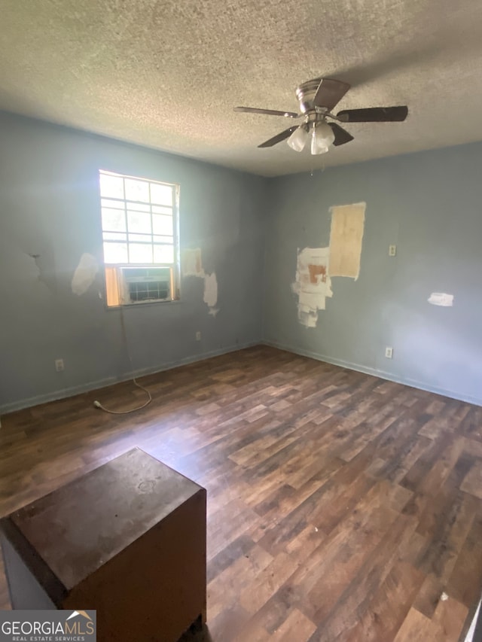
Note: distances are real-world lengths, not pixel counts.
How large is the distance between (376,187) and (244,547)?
3604mm

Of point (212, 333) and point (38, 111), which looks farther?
point (212, 333)

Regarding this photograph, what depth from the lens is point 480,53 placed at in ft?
5.25

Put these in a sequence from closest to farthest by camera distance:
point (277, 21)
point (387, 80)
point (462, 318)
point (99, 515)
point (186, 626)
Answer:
point (99, 515)
point (186, 626)
point (277, 21)
point (387, 80)
point (462, 318)

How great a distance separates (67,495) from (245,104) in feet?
8.06

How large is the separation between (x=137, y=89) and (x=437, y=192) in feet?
9.38

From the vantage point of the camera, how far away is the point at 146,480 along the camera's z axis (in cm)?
111

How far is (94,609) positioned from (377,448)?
2.10 metres

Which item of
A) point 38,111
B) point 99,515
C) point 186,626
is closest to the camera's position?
point 99,515

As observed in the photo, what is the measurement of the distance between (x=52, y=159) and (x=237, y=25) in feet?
6.75

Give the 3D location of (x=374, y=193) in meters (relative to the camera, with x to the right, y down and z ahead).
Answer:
(1.50, -1.44, 3.56)

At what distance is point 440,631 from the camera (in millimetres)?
1224

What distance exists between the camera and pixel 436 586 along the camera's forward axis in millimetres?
1396

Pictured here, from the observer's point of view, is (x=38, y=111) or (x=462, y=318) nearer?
(x=38, y=111)

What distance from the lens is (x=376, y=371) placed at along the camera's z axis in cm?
380

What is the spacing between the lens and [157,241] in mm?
3580

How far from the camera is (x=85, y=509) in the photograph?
38.7 inches

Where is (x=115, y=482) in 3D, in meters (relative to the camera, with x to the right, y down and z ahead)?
(-0.44, 0.56, 1.10)

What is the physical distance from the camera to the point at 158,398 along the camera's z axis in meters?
3.11

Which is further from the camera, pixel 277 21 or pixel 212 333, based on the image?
pixel 212 333

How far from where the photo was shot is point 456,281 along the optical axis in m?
3.13

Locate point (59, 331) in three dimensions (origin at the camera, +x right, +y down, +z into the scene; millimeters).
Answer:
(-1690, 98, 2961)

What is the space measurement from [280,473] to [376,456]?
743mm
